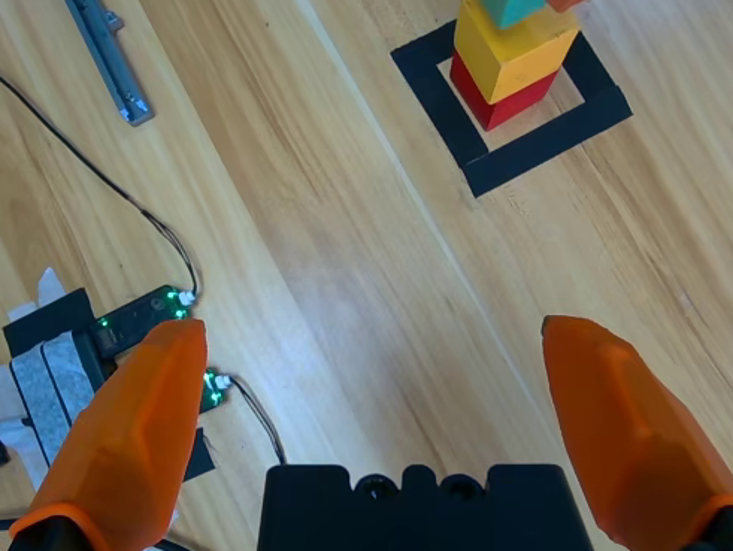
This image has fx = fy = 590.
> How far apart are the metal rail at (96,27) and the point at (299,396) in real space, point to point? Give it in meters.
0.251 m
> i need the depth for the metal rail at (96,27)
Give it in meters.
0.352 m
> depth of the taped circuit board at (99,338)
Give it in meters.
0.326 m
